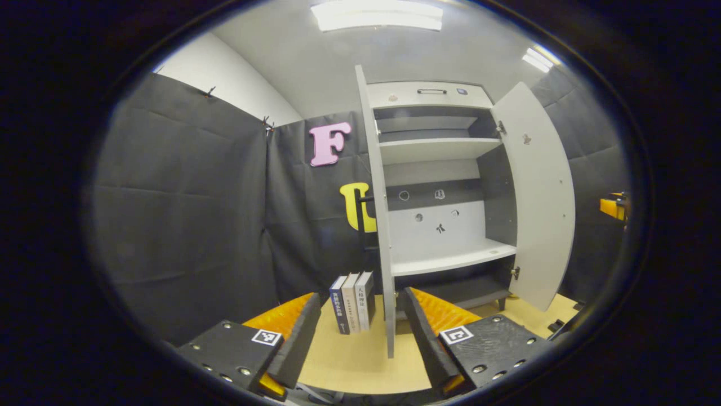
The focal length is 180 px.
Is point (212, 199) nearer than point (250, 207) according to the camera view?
Yes

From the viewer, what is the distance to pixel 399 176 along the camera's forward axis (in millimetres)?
616

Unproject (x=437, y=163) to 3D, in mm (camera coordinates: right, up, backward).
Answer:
(296, 184, -624)

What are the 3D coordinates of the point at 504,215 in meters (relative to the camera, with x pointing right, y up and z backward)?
(0.468, -0.037, -0.448)

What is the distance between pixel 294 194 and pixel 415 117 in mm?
843

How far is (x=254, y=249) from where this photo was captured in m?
1.028

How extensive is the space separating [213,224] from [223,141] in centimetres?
58.0

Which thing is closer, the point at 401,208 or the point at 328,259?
the point at 401,208

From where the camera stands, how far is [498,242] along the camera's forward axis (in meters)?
0.484

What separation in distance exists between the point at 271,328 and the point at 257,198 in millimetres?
1176

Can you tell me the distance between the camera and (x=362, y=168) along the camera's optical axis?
1029 millimetres

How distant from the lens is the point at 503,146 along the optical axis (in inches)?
14.98

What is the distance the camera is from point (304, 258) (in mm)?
1032

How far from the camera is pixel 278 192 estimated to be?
40.88 inches

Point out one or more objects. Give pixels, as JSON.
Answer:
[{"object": "wooden floor", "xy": [350, 361]}, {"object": "white double-door shoe cabinet", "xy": [433, 151]}]

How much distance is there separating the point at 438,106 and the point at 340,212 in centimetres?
78.1

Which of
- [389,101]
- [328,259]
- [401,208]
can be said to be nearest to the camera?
[389,101]

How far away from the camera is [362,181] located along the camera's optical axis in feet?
3.359
